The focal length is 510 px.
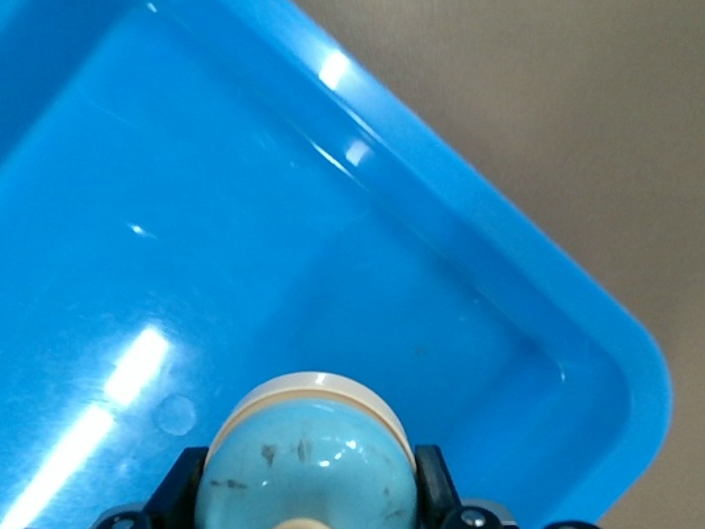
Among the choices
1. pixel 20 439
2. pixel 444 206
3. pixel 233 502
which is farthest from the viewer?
pixel 20 439

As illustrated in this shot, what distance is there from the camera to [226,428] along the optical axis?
13.8 cm

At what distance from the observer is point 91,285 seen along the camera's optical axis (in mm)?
189

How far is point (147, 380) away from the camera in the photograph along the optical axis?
192 millimetres

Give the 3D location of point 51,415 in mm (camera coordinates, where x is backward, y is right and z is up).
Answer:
(-191, -116, -58)

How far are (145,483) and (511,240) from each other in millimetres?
165

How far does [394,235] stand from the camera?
0.193m

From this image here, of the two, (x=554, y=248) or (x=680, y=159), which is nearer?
(x=554, y=248)

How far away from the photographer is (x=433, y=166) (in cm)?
16.5

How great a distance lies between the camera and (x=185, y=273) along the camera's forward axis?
0.191 meters

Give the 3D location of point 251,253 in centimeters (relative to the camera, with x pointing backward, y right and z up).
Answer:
(-19.2, -3.8, 0.4)

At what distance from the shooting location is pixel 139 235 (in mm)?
189

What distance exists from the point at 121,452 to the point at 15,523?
50mm

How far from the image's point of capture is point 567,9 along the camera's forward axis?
195 mm

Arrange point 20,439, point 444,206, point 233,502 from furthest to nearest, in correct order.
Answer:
point 20,439, point 444,206, point 233,502

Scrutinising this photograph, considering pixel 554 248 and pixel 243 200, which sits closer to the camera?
pixel 554 248

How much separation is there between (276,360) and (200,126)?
92mm

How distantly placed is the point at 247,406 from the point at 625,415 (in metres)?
0.128

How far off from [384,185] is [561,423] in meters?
0.111

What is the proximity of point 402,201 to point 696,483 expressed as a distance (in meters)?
0.171

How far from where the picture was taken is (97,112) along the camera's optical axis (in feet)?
0.609

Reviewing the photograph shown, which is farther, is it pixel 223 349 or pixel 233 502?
pixel 223 349

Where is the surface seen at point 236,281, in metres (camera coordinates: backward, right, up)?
(-0.192, -0.044, -0.007)
